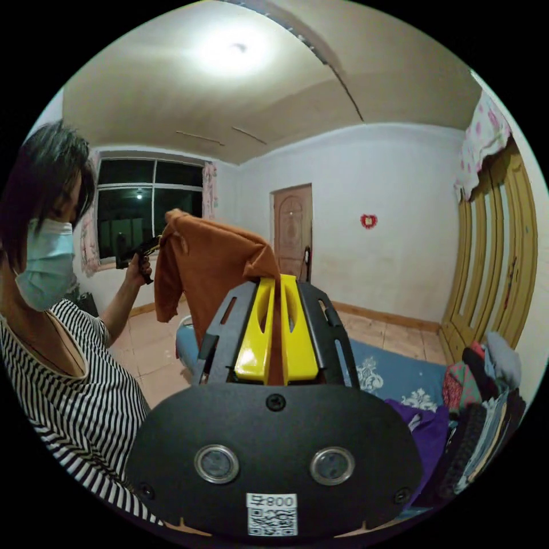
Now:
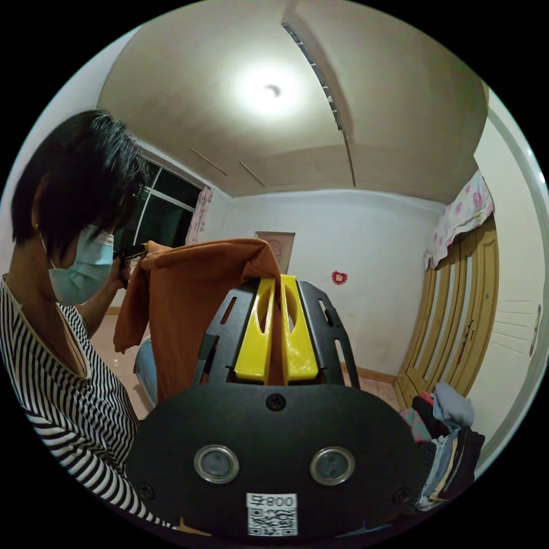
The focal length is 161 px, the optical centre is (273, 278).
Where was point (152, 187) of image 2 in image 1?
[154, 181]
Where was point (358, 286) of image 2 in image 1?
[390, 228]
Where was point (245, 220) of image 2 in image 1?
[257, 183]
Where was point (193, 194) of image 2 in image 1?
[197, 174]
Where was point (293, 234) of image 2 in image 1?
[310, 185]
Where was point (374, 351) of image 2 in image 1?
[417, 299]
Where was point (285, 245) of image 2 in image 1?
[304, 197]
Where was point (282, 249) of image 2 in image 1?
[302, 203]
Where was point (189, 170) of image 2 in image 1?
[184, 152]
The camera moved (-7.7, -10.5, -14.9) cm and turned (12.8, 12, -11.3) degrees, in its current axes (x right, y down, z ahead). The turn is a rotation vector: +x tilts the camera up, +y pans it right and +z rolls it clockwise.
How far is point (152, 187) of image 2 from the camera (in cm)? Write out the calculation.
Same point in image 1: (154, 181)
Lens distortion: too large to triangulate
Depth: about 312.9 cm
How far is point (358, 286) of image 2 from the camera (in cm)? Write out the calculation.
Same point in image 1: (390, 228)
Lens distortion: too large to triangulate
Depth: about 294.6 cm
